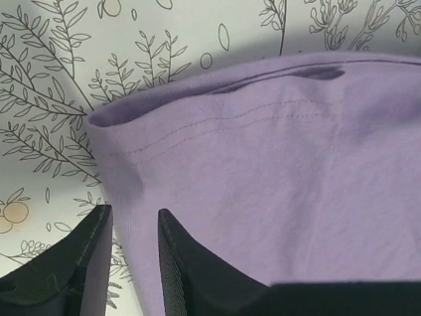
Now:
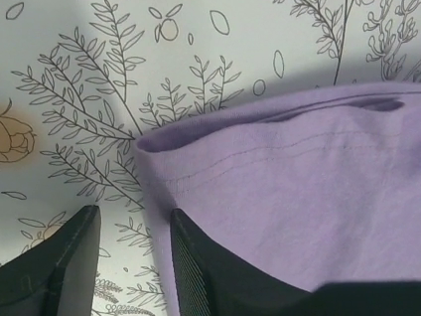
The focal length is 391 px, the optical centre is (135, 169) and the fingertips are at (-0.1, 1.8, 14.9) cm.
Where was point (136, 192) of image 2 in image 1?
[91, 167]
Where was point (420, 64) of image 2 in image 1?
[362, 34]
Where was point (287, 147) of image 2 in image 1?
[236, 118]
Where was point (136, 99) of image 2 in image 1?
[85, 76]
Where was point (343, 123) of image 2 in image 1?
[288, 93]
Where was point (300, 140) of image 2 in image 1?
[248, 110]
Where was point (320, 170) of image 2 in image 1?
[270, 139]
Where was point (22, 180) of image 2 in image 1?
out of view
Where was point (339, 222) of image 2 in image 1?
[293, 189]
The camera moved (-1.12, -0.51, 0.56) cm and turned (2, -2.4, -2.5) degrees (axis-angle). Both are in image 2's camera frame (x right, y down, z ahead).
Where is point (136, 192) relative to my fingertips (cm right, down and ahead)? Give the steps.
In image 1: (91, 167)
Lens distortion: small
Without the rotation = (91, 167) rotated by (-2, 2.4, 2.5) degrees = (107, 179)
Parallax in x = 107 - 136 = -29 px
Pixels from centre = 107 - 135 = -28 px
Depth = (focal length · move right - pixels from centre · move ahead) / parallax = (391 · (-1.12) - (-28) · 0.56) / (-29) = (-437.92 - (-15.68)) / (-29) = -422.24 / (-29) = 14.6 cm
Right of the camera = (x - centre x) · depth / focal length = (136 - 135) · 14.6 / 391 = 0.0 cm
Down from the camera = (y - centre y) · depth / focal length = (192 - 169) · 14.6 / 391 = 0.9 cm
From the fingertips = (right, down, depth) - fingertips = (0.0, 0.9, 14.6) - (-0.1, 1.8, 14.9) = (0.1, -0.9, -0.3) cm
Between the fingers? maybe
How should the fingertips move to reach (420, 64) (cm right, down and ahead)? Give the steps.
In image 1: (362, 34)
Lens distortion: small
Without the rotation = (362, 34) rotated by (-2, 2.4, 2.5) degrees = (387, 56)
Parallax in x = 387 - 420 = -33 px
Pixels from centre = 387 - 135 = 252 px
Depth = (focal length · move right - pixels from centre · move ahead) / parallax = (391 · (-1.12) - 252 · 0.56) / (-33) = (-437.92 - 141.12) / (-33) = -579.04 / (-33) = 17.5 cm
Right of the camera ≈ 13.0 cm
Down from the camera ≈ -4.8 cm
From the fingertips = (right, down, depth) - fingertips = (13.0, -4.8, 17.5) - (-0.1, 1.8, 14.9) = (13.1, -6.6, 2.6) cm
Between the fingers? no
